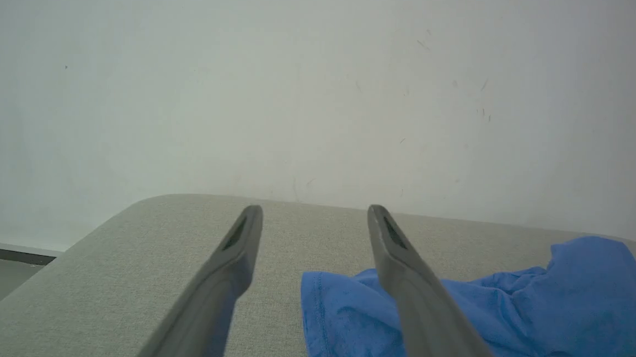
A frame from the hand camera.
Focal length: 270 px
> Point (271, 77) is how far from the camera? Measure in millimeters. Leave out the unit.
583
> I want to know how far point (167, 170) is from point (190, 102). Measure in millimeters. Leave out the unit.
184
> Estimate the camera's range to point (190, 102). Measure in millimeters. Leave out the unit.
610
